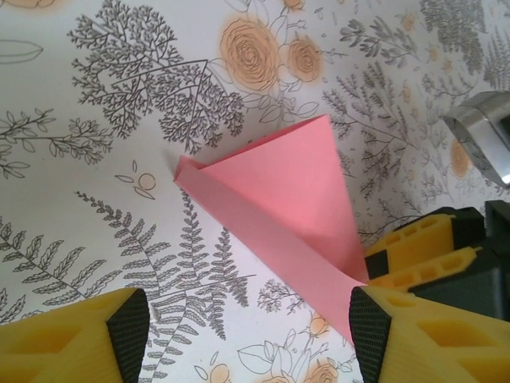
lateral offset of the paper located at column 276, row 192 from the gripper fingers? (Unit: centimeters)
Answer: right: 1.5 centimeters
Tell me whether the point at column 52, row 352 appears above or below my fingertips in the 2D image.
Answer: below
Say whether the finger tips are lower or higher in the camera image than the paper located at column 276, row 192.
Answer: lower
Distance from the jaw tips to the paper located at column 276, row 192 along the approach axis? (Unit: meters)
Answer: approx. 0.076 meters
